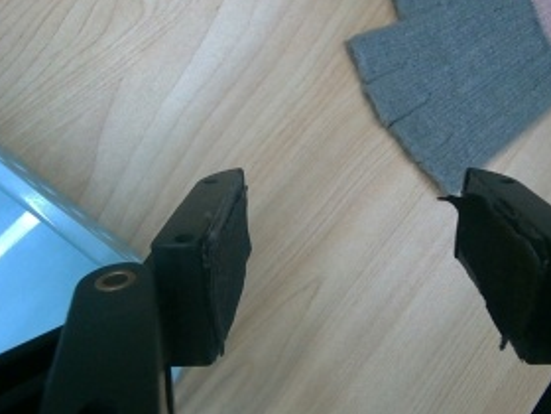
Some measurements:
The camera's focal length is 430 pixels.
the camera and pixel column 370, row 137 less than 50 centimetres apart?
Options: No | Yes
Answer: Yes
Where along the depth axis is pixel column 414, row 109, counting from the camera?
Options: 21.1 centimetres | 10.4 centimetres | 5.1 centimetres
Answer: 21.1 centimetres
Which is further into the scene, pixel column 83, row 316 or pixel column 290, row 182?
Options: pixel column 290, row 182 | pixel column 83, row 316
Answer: pixel column 290, row 182
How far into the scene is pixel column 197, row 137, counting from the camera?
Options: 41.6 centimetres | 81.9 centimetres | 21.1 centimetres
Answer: 21.1 centimetres
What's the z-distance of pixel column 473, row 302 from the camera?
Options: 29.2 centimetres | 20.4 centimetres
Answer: 20.4 centimetres
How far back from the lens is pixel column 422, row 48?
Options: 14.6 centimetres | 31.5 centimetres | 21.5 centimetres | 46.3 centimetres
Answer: 21.5 centimetres
